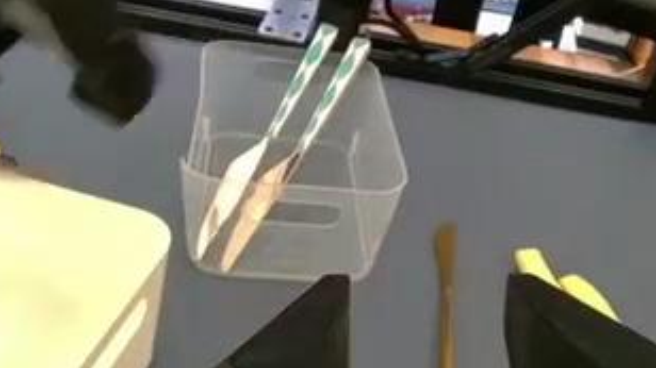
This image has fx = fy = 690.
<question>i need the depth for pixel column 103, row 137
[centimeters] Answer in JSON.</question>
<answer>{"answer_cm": 56}</answer>
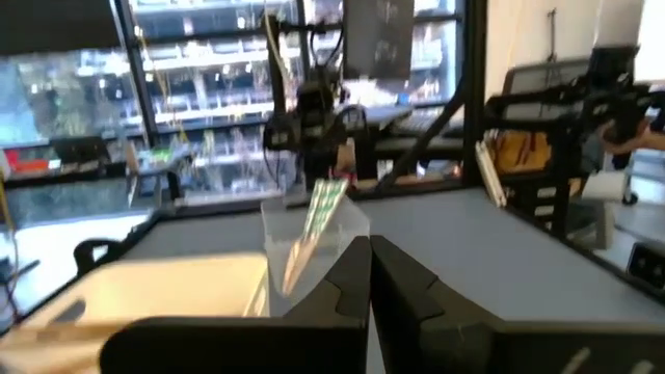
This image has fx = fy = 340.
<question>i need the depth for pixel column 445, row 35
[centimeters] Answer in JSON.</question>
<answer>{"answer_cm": 342}</answer>
